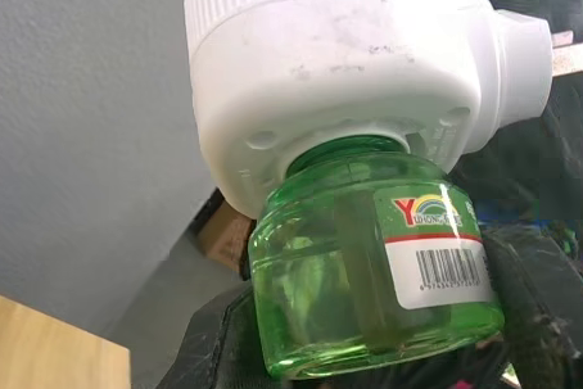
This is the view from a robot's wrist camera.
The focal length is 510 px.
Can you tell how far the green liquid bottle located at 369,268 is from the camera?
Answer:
Roughly 77 millimetres.
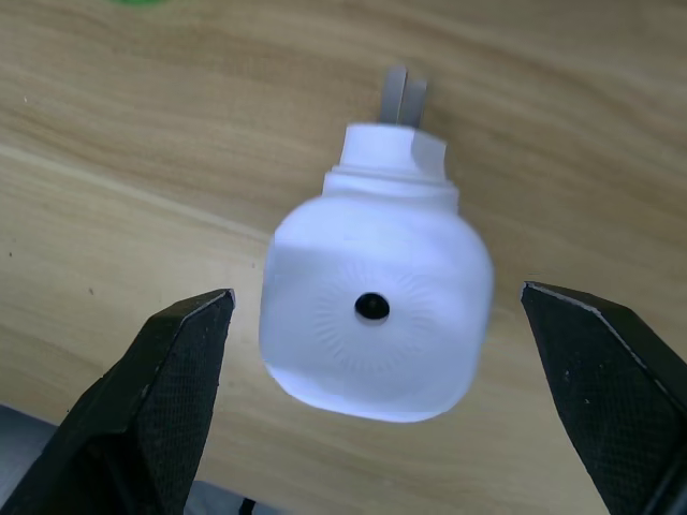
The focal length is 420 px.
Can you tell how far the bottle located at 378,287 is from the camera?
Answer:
Roughly 92 millimetres.
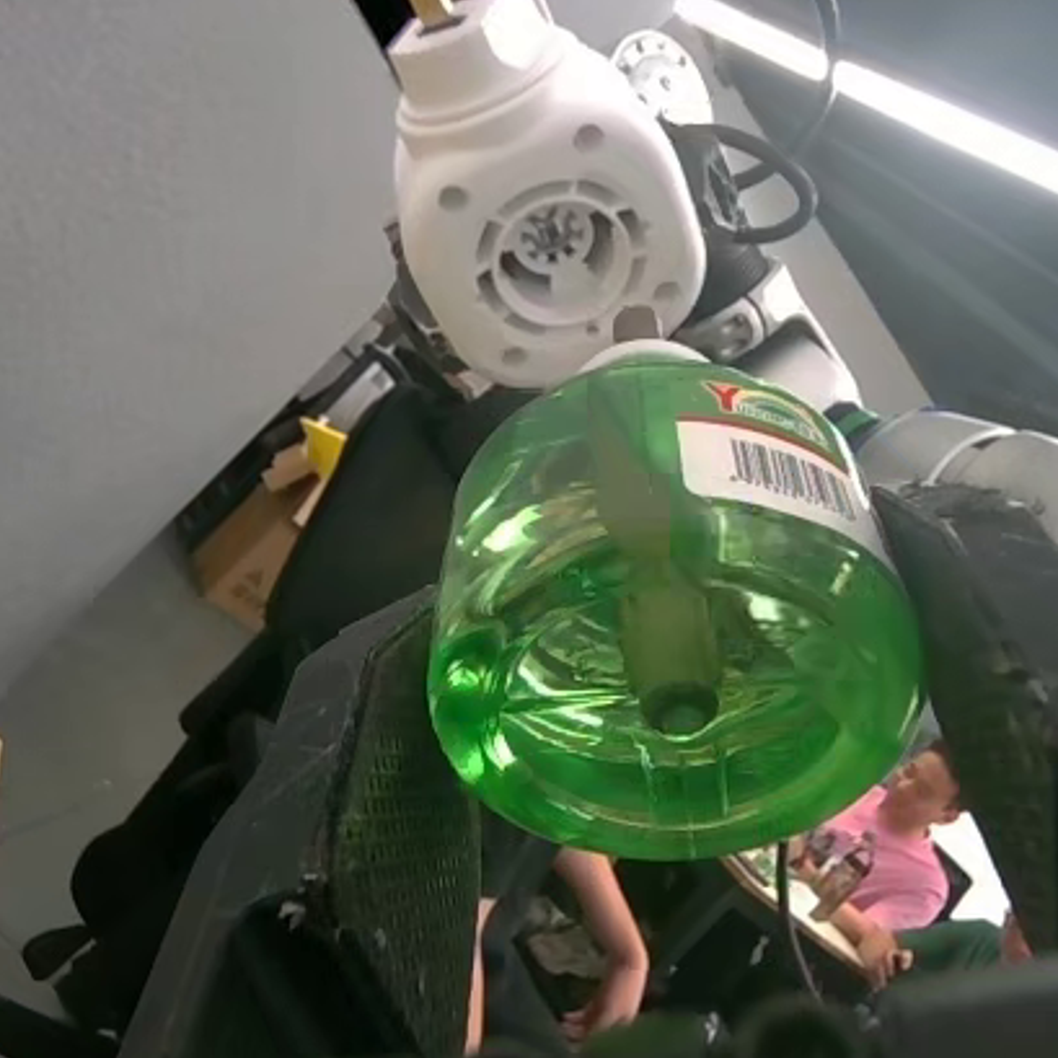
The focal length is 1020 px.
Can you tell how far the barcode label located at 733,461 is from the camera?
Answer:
Roughly 88 millimetres.
